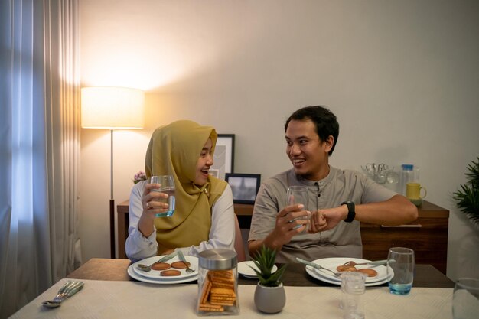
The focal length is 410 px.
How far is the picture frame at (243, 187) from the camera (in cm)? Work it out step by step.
Opposite edges: (224, 180), (260, 180)
Real size ≈ 28.2 cm
Size in pixels = 260 - 224 = 36 px
Distance = focal length * real size / size in pixels = 410 * 28.2 / 36 = 321.2 cm
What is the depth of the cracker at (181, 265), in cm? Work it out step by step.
Opposite edges: (171, 264), (190, 265)
Real size ≈ 6.8 cm
Size in pixels = sqrt((190 - 171)^2 + (265 - 264)^2) = 19 px
Distance = focal length * real size / size in pixels = 410 * 6.8 / 19 = 146.7 cm
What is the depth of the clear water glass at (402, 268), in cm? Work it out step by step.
Opposite edges: (401, 247), (401, 295)
Real size ≈ 14.8 cm
Size in pixels = 295 - 247 = 48 px
Distance = focal length * real size / size in pixels = 410 * 14.8 / 48 = 126.4 cm
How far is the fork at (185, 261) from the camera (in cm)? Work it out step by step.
Opposite edges: (177, 250), (191, 272)
Real size ≈ 9.3 cm
Size in pixels = sqrt((191 - 177)^2 + (272 - 250)^2) = 26 px
Distance = focal length * real size / size in pixels = 410 * 9.3 / 26 = 146.7 cm
